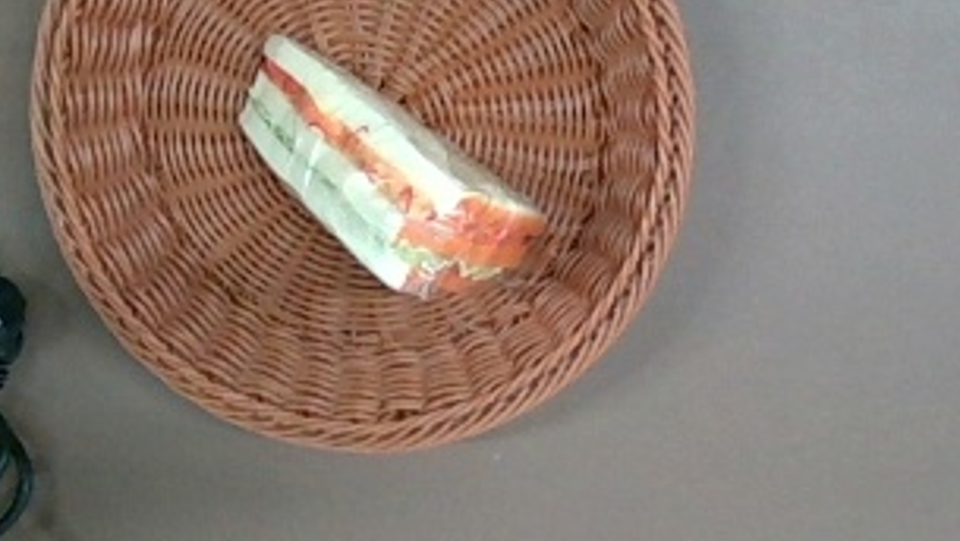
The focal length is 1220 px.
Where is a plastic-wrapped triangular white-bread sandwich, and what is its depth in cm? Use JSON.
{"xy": [404, 199], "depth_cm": 48.0}
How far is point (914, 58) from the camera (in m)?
0.573
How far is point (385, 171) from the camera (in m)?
0.488
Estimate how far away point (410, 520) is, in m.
0.628
